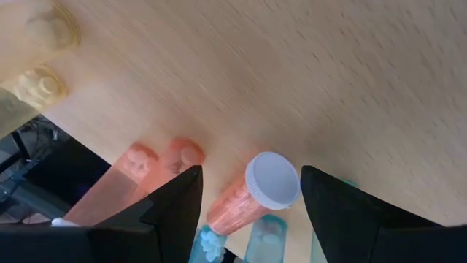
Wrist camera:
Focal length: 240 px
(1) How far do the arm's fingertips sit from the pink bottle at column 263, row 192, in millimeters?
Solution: 17 millimeters.
